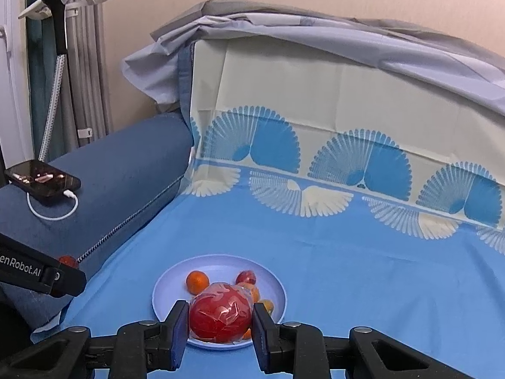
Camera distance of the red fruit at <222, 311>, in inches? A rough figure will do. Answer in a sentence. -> The estimated depth of the red fruit at <222, 311> from the camera is 5 in.
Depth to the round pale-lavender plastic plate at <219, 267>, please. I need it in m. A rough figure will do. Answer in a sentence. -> The estimated depth of the round pale-lavender plastic plate at <219, 267> from the camera is 0.54 m.
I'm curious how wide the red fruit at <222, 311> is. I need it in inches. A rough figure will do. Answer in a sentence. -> Side to side, the width of the red fruit at <222, 311> is about 1 in.
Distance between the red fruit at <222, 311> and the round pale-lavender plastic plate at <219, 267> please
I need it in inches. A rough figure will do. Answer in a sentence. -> Measured point to point, the red fruit at <222, 311> and the round pale-lavender plastic plate at <219, 267> are 16 in apart.
